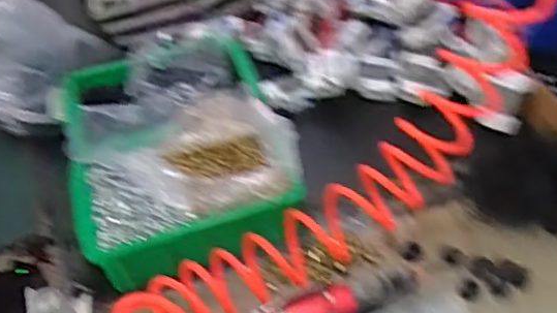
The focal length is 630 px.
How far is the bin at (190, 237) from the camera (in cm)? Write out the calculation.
Edge pixels: (85, 260), (301, 184)
Actual size ~ 28.1 cm
Size in the image = sqrt((301 - 85)**2 + (260 - 184)**2) = 229 px
Depth = focal length * actual size / size in the image = 630 * 28.1 / 229 = 77.3 cm
